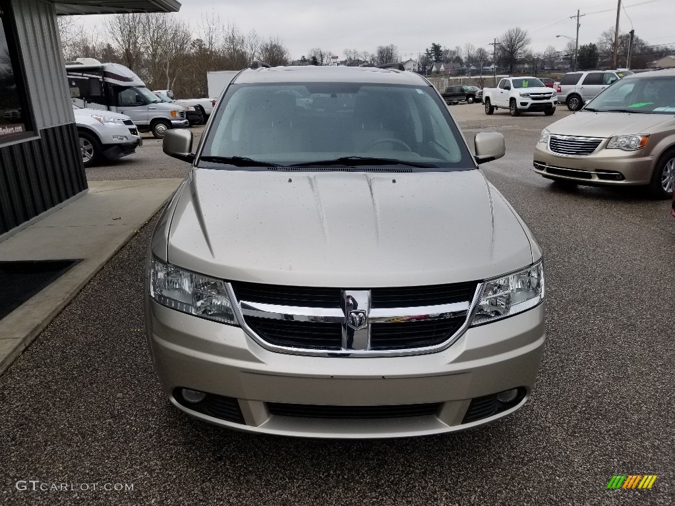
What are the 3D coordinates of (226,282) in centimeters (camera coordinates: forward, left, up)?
(227, 44, -12)

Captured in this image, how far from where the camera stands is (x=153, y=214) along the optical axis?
7.66 metres

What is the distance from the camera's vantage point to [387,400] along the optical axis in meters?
2.20

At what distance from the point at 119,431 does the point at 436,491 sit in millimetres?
1561

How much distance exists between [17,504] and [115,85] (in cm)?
1919

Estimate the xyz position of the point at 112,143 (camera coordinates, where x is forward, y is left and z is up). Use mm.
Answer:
(12844, 5041, 2443)

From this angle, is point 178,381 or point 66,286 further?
point 66,286

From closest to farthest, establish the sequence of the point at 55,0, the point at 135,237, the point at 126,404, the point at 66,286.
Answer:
the point at 126,404, the point at 66,286, the point at 135,237, the point at 55,0

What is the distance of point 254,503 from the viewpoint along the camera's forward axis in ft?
7.79

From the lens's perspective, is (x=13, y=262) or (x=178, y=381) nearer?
(x=178, y=381)

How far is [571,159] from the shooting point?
8.50 meters

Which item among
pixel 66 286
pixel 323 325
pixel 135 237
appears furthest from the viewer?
pixel 135 237

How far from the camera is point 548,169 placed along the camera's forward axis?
903 cm

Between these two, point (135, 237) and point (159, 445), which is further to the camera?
point (135, 237)

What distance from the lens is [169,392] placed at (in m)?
2.42

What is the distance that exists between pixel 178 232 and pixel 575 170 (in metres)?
7.42

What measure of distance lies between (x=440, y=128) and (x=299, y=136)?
36.8 inches

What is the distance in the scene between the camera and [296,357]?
2197mm

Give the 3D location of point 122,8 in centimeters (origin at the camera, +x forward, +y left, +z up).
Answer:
(885, 332, 378)

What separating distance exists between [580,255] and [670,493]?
3642 mm

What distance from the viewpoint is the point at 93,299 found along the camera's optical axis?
182 inches

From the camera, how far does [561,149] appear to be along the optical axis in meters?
8.71

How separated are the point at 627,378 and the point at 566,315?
37.6 inches
